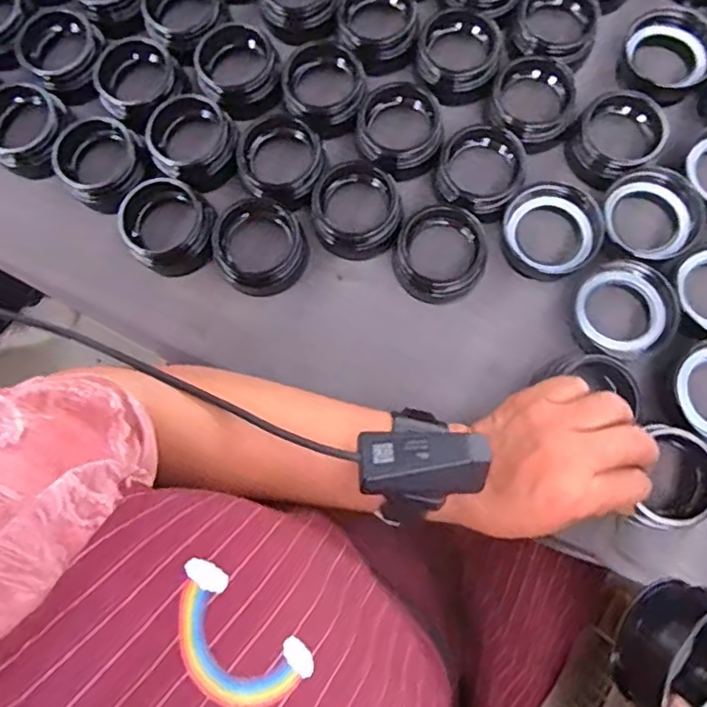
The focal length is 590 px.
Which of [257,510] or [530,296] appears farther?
[530,296]

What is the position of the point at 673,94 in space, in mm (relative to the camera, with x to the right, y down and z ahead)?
(250, -202, 444)

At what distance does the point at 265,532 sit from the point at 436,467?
94 millimetres

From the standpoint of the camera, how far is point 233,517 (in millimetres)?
285

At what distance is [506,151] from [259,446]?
0.886 feet

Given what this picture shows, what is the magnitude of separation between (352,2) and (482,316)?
27.1cm

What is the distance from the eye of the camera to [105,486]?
0.846 ft

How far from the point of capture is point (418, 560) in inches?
19.55

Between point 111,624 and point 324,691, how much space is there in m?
0.090

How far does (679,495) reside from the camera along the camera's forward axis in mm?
389

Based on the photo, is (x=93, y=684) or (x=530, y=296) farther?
(x=530, y=296)

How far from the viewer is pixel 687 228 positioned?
1.333 ft

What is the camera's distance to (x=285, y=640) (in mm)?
248

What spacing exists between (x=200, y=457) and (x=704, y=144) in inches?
16.02

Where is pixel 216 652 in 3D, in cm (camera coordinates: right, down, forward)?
(-5.1, 11.2, 22.9)

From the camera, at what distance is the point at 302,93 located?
1.543ft

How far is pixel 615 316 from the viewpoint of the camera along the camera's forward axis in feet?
1.357

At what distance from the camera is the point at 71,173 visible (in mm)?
467

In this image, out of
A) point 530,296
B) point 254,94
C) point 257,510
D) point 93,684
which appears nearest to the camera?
point 93,684

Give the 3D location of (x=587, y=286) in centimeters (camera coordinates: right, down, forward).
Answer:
(16.4, -4.7, 40.4)

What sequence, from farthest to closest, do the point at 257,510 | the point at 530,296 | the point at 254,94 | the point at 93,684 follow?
the point at 254,94
the point at 530,296
the point at 257,510
the point at 93,684

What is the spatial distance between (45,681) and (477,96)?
0.457m
